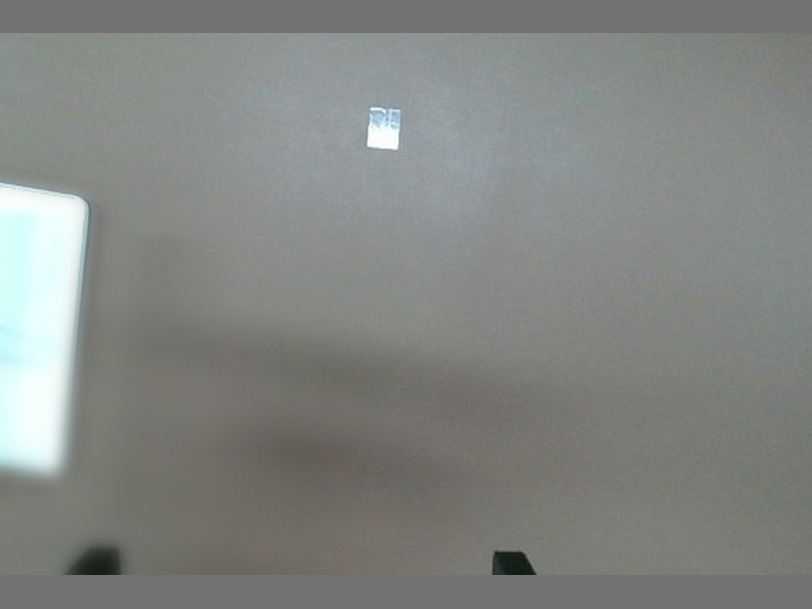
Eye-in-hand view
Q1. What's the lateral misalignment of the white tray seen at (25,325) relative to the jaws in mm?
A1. left: 260

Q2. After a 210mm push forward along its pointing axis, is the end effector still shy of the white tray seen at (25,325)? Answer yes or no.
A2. yes

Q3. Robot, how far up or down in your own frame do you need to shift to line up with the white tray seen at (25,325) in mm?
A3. up: 30

